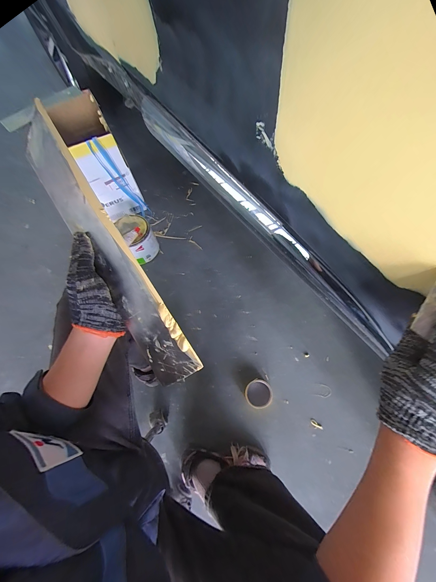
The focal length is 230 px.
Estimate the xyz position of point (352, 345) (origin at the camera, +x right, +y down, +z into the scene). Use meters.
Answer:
(0.457, 0.185, 0.785)

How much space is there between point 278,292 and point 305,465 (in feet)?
1.840

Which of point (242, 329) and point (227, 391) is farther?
point (242, 329)

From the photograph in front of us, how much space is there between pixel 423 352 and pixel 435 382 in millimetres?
35

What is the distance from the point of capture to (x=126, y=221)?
0.937 m

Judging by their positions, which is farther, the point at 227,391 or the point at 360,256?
the point at 227,391

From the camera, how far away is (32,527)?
0.166 m

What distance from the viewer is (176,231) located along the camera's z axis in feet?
3.530

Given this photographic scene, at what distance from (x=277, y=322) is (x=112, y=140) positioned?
2.979 ft

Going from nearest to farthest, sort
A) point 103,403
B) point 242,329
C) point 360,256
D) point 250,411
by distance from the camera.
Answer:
point 360,256 → point 103,403 → point 250,411 → point 242,329

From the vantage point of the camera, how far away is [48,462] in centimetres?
25.7

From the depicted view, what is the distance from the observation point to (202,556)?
38.5 cm

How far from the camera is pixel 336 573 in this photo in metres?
0.236

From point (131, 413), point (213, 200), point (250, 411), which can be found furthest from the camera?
point (213, 200)

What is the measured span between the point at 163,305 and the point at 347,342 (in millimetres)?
757

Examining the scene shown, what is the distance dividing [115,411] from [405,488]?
443 mm

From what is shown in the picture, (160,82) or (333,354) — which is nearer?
(160,82)

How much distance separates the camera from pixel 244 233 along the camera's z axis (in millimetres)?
984

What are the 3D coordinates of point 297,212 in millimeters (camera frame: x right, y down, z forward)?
(134, -132, 391)

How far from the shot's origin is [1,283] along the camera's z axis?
105.4 cm

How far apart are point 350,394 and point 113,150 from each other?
1.168m

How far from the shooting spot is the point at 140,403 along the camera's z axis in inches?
31.13

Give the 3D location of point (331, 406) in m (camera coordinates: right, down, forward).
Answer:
(0.361, 0.368, 0.739)
